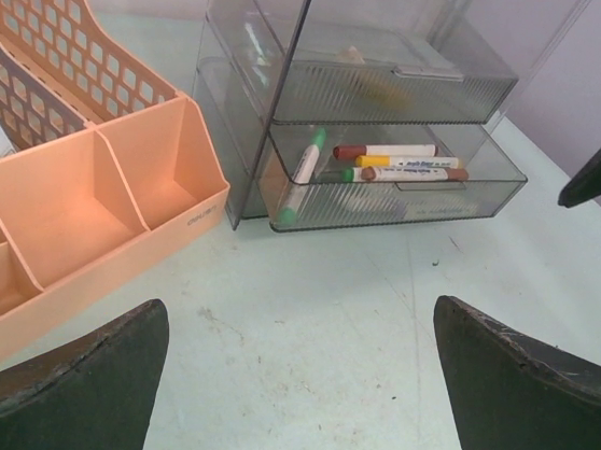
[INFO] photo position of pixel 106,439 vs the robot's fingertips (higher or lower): lower
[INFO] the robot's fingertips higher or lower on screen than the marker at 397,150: lower
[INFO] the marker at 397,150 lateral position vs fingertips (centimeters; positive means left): -9.0
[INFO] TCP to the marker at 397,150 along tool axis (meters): 0.266
